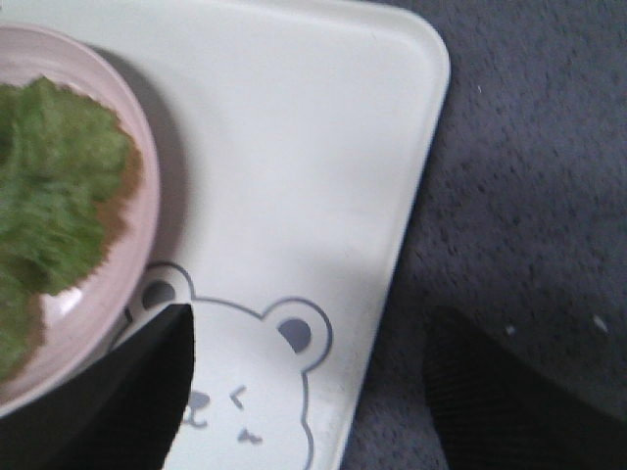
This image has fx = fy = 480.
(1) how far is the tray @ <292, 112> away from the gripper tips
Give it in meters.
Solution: roughly 0.155 m
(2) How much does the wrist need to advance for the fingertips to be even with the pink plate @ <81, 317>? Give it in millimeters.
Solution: roughly 108 mm
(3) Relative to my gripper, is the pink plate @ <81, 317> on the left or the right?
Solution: left
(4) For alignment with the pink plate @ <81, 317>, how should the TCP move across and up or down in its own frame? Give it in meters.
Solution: left by 0.113 m and down by 0.061 m
